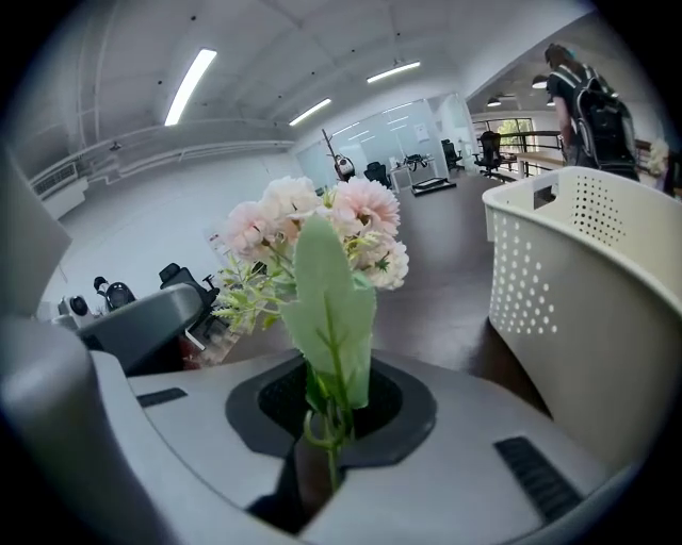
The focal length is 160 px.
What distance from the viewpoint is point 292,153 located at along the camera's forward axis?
443.4 cm

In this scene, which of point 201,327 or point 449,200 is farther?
point 201,327

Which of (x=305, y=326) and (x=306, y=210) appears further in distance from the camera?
(x=306, y=210)

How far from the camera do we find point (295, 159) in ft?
14.79

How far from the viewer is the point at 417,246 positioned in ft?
1.14

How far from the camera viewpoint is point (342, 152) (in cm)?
402.6

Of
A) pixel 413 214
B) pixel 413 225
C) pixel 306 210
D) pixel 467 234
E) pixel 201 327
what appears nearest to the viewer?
pixel 306 210

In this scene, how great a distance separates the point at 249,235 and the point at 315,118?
5.67 meters

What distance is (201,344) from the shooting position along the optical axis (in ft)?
6.46

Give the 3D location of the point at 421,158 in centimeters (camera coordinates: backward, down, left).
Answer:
(-276.9, -230.9, -172.5)

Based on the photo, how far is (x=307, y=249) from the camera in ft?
0.21

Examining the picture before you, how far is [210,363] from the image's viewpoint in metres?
1.56

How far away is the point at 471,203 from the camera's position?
1.330 feet

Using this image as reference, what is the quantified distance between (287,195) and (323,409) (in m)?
0.14

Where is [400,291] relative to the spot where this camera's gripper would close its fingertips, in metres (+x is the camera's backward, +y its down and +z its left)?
(-0.152, -0.015, -0.109)

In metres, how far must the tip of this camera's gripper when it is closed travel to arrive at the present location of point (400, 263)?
0.08

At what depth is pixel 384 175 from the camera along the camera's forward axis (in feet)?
10.92

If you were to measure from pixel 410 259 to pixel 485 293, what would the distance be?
0.519 feet

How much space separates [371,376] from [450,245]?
1.077ft

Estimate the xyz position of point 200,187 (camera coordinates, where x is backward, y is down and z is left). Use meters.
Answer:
(-2.512, -1.661, 2.844)

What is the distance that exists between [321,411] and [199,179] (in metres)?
4.23

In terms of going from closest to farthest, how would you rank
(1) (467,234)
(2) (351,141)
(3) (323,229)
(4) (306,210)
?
(3) (323,229) < (4) (306,210) < (1) (467,234) < (2) (351,141)

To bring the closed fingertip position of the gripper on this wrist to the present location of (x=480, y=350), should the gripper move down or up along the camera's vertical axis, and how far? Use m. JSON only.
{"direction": "down", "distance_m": 0.036}

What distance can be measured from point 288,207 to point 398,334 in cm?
19.4

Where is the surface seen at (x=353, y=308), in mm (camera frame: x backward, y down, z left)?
(-66, 17, -6)

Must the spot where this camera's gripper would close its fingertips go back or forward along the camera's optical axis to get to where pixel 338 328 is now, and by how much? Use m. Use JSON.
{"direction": "back", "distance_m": 0.040}

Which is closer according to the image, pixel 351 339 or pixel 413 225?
pixel 351 339
